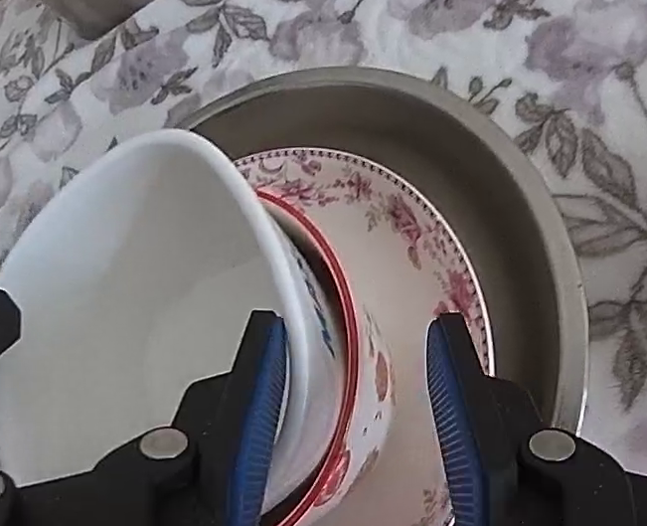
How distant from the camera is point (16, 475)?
0.153m

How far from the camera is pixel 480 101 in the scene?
10.42 inches

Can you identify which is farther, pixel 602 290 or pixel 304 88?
pixel 304 88

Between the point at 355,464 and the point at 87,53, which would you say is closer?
the point at 355,464

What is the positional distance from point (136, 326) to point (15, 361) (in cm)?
4.6

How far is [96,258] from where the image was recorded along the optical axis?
187 millimetres

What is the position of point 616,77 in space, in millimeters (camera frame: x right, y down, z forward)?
(128, -78, 235)

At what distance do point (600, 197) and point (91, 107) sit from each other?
1.076ft

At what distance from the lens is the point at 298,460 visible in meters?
0.130

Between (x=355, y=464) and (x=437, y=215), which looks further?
(x=437, y=215)

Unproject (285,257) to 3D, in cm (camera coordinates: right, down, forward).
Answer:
(-0.8, -0.1, 12.9)

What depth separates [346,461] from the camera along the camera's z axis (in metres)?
0.150

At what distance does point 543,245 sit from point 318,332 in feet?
0.252

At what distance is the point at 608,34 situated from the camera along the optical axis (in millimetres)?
242

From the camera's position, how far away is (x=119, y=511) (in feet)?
0.231

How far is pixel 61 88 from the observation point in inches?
16.73

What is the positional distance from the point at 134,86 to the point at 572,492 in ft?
1.236

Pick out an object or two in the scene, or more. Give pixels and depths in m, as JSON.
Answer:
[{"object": "steel pan", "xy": [527, 184], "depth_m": 0.179}, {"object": "floral plate", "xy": [417, 234], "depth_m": 0.206}, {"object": "white bowl", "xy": [159, 254], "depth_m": 0.193}, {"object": "red-rimmed bowl", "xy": [373, 383], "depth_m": 0.161}]
